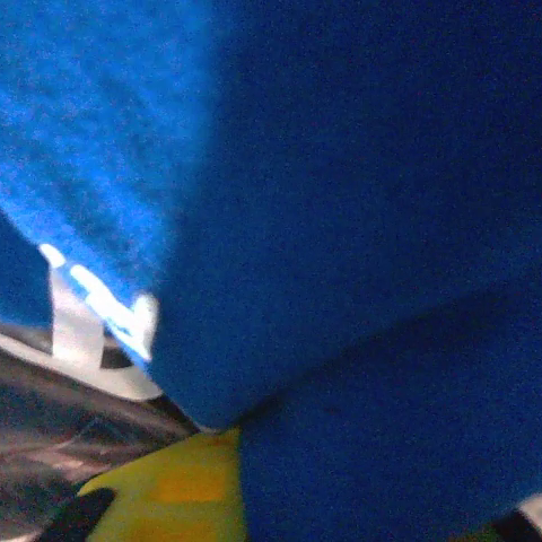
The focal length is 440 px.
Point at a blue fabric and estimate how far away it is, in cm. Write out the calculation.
Location: (342, 437)
Opposite edges: (417, 319), (501, 514)
Size in pixels = sqrt((501 - 417)^2 + (514 - 319)^2) = 212 px
True size ≈ 3.0 cm
Distance from the camera = focal length * true size / size in pixels = 440 * 3.0 / 212 = 6.2 cm
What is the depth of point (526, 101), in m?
0.065
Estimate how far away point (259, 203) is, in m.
0.072
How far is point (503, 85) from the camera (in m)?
0.064
